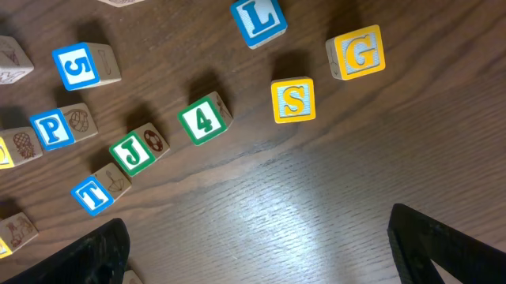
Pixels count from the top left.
Suppose the picture were reflected as in a mirror. Where would the gripper sit relative to the small wooden cube @ 16,66, right or left? Answer: left
Suppose the yellow cube @ 356,54 is moved to where the small wooden cube @ 16,66 now sits. Which way does it go in the image, right or left? Answer: left
